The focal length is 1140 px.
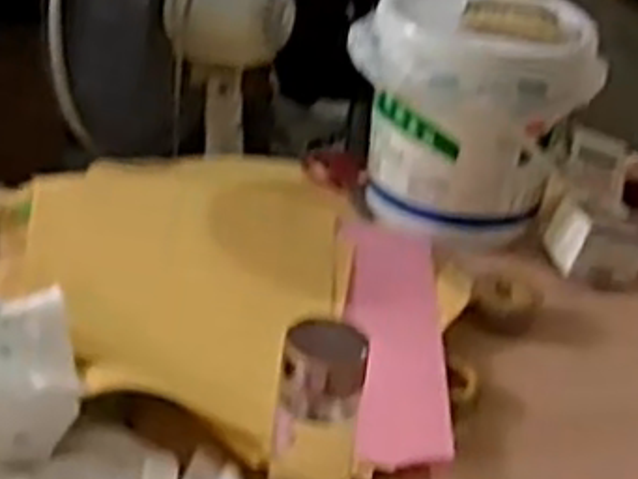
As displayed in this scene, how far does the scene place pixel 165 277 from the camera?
1.169 metres

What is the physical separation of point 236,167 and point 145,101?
16.1 centimetres

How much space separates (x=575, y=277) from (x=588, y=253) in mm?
35

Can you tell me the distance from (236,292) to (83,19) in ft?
1.510

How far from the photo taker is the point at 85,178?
130.4cm

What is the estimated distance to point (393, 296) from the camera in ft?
3.872

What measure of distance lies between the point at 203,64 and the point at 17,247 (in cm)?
41.2

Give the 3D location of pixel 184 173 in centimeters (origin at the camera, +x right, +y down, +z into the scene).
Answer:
(-16.4, -8.1, 138.2)

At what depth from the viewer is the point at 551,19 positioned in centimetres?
128.4

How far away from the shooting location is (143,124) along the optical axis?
1.475m

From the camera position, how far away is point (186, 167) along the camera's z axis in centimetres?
139.5

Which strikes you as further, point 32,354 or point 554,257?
point 554,257

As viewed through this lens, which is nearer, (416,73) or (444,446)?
(444,446)

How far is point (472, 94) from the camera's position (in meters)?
1.238

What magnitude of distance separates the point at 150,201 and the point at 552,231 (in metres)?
0.463

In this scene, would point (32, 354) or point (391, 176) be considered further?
point (391, 176)

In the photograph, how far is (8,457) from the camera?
900 millimetres

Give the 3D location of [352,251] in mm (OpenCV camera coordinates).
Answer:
(37, 13, 1257)

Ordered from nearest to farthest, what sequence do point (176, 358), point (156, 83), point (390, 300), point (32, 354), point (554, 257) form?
point (32, 354)
point (176, 358)
point (390, 300)
point (554, 257)
point (156, 83)

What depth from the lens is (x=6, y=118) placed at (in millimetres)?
2481

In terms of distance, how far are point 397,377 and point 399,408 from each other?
4.3 cm

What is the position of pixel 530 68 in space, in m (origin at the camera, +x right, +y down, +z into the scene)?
(0.225, -0.183, 1.234)

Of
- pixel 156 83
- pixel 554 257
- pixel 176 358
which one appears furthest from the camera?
pixel 156 83
